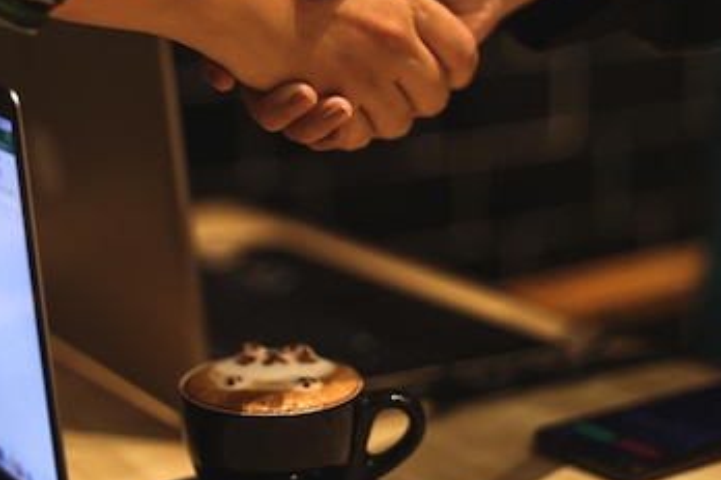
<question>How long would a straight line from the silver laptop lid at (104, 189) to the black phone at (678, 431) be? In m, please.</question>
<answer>0.32 m</answer>
